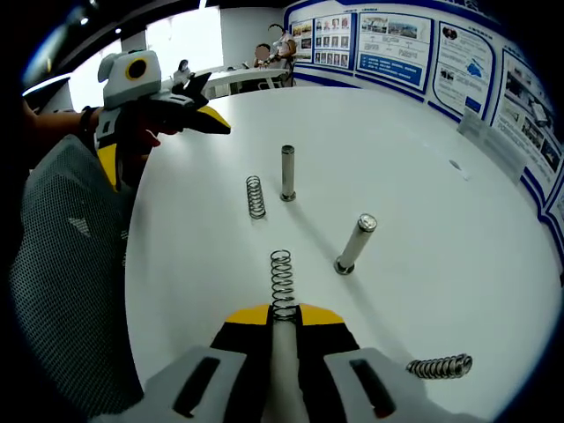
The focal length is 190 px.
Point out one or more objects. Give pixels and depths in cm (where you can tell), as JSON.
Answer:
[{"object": "pin", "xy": [354, 244], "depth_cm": 11.1}, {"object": "spring", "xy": [440, 365]}]

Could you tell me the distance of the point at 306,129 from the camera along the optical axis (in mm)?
319

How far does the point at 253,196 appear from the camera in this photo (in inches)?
7.68

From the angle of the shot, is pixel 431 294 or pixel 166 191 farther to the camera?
pixel 166 191

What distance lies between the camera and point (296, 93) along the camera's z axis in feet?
1.802

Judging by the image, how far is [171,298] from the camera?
0.122 metres

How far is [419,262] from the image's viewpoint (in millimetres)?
140

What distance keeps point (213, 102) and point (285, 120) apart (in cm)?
36.6

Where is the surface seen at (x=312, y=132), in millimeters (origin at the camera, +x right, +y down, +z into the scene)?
(48, -154, 307)

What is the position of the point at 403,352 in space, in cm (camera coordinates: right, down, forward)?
(8.8, 10.1, 9.0)

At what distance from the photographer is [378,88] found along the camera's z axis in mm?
1787

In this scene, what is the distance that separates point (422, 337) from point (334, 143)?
29.0 centimetres

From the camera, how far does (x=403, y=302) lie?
118mm

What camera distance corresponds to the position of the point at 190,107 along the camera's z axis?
0.160 metres

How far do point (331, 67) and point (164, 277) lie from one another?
346.6 centimetres

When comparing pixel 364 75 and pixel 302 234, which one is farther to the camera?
pixel 364 75

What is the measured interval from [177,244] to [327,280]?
0.140m

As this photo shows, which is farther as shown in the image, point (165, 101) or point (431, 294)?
point (165, 101)
